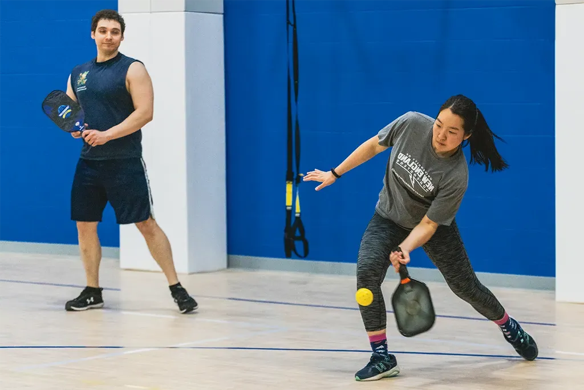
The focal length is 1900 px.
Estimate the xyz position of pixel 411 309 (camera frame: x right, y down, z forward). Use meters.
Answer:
(0.57, 0.54, 8.98)

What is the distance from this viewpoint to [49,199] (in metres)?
17.8

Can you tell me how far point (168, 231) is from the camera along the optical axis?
15798 mm

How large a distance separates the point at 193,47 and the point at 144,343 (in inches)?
207

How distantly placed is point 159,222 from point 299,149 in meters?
1.67

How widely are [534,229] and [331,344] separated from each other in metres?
3.81

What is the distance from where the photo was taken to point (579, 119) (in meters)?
12.9

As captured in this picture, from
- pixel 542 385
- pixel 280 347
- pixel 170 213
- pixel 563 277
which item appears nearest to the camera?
pixel 542 385

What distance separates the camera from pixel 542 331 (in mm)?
11402

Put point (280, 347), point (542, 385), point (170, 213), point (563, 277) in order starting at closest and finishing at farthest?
point (542, 385)
point (280, 347)
point (563, 277)
point (170, 213)

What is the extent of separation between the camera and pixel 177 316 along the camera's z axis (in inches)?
485

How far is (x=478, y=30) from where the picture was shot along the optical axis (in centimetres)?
1423

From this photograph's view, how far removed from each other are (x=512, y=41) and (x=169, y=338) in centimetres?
432

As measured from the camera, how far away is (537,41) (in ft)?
45.4

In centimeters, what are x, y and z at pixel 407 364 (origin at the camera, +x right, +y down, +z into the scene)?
(60, 87, 978)

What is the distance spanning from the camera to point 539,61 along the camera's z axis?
45.5ft

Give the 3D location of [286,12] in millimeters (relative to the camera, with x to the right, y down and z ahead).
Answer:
(-44, -1477, 15398)

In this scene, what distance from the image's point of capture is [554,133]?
13.9m

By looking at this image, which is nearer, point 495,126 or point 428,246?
point 428,246

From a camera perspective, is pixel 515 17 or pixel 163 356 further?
pixel 515 17

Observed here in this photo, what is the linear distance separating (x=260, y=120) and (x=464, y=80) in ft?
7.37

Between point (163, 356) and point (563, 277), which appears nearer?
point (163, 356)

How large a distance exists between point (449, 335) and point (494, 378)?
2007mm
